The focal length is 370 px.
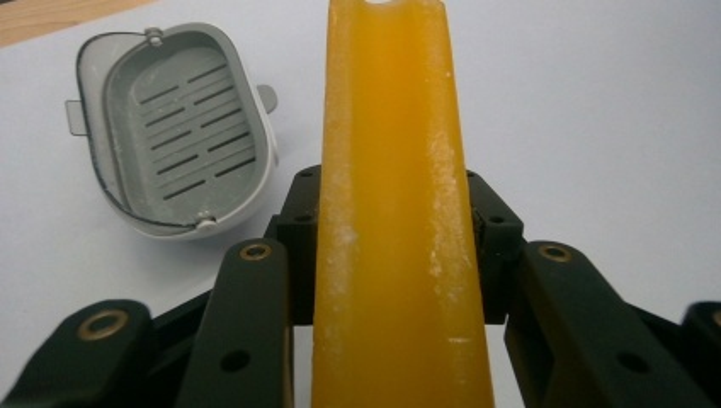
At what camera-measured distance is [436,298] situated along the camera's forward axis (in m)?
0.071

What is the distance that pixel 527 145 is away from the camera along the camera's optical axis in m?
0.272

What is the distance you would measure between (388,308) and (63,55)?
0.992 feet

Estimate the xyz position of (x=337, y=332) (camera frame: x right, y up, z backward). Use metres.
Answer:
(-0.004, -0.024, -0.069)

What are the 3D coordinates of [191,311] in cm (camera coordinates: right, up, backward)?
(-3.4, -2.1, -7.3)

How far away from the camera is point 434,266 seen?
0.242ft

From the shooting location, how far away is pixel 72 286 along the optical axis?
0.676 feet

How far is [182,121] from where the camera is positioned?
0.213 metres

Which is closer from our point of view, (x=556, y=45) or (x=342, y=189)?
(x=342, y=189)

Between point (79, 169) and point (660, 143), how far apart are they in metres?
0.416

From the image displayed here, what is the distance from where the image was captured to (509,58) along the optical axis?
29.9 cm

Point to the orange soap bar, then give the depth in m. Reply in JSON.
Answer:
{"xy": [395, 211], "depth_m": 0.078}

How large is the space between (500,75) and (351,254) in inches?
10.59

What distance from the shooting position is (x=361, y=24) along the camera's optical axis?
9.5 centimetres

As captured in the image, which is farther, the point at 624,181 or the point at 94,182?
the point at 624,181

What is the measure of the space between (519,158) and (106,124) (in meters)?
0.265

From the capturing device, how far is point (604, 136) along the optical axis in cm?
28.2

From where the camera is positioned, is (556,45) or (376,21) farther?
(556,45)
